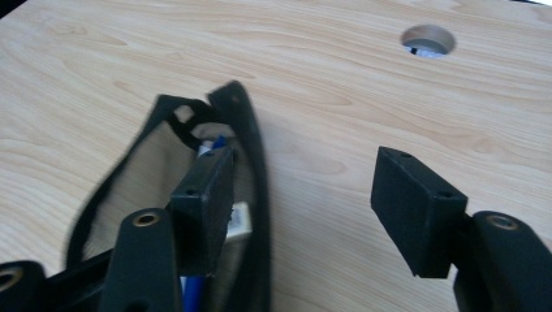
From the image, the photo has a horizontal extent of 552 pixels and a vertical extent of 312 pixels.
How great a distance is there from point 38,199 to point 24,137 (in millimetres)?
84

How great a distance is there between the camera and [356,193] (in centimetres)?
20.5

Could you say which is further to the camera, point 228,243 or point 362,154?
point 362,154

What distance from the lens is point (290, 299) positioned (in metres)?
0.18

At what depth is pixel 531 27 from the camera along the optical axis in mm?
264

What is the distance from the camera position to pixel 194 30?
0.33 metres

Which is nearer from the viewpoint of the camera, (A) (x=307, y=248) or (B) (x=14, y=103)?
(A) (x=307, y=248)

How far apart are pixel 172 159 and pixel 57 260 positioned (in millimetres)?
112

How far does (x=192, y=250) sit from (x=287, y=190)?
142 mm

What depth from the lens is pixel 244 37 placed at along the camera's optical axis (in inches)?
12.34

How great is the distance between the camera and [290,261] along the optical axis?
187 mm

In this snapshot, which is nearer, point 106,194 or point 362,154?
point 106,194

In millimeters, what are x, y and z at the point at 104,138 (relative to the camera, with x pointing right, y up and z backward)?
(-160, 16, -264)

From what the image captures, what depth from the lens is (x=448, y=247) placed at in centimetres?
7.4

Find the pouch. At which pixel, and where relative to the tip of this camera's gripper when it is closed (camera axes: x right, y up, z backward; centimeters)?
[154, 177], offset (-9.3, -0.9, -8.4)

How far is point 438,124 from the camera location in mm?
225

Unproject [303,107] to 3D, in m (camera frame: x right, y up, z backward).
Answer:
(0.025, 0.043, -0.252)

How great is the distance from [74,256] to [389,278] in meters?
0.17
